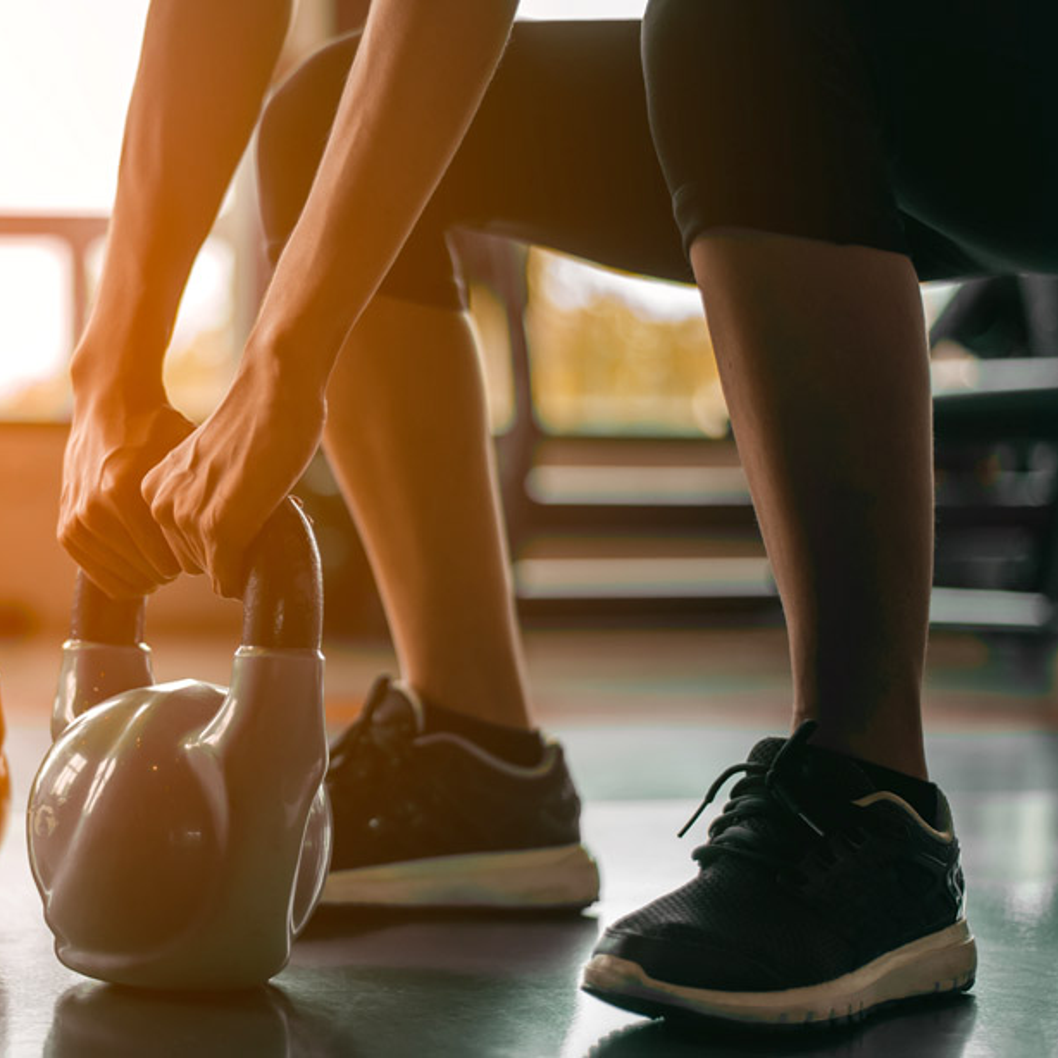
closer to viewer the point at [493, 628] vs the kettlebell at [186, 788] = The kettlebell at [186, 788].
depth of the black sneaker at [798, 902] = 1.27 m.
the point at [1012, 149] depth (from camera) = 1.33 m.
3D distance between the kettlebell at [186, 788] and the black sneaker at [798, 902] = 0.34 m.
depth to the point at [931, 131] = 1.35 m.
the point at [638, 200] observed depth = 1.56 m.
